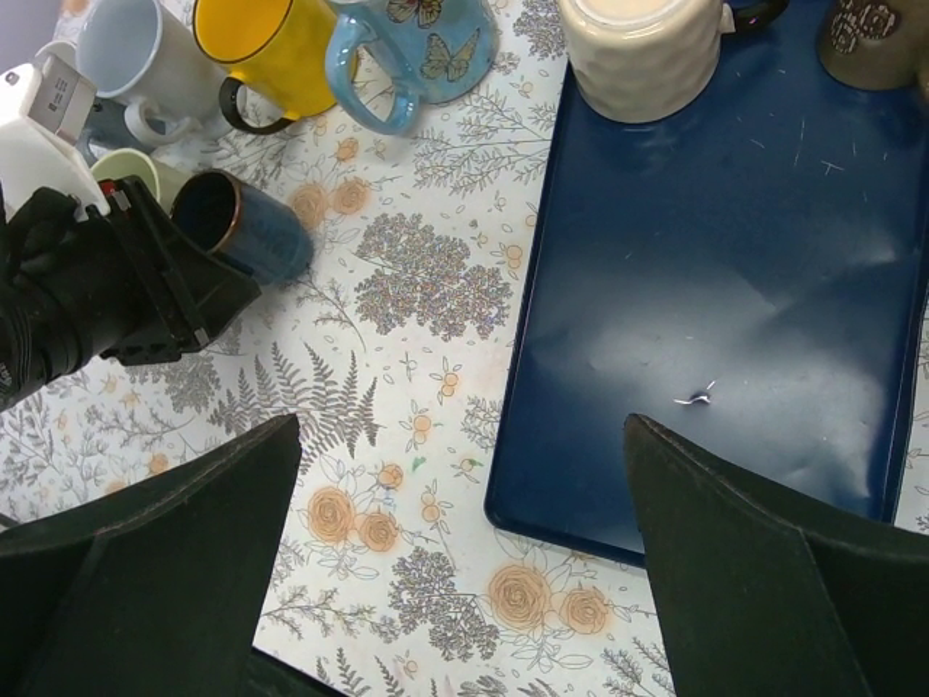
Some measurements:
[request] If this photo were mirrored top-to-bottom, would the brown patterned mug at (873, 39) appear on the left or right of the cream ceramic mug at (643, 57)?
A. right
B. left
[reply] A
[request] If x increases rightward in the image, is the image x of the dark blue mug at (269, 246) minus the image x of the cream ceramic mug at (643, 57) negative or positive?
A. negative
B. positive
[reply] A
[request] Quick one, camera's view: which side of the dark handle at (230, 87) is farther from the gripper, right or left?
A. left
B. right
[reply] A
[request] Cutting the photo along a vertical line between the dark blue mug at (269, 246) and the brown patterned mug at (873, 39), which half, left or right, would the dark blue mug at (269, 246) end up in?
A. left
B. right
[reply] A
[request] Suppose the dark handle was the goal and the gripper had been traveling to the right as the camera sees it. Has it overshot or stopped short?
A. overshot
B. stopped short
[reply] A
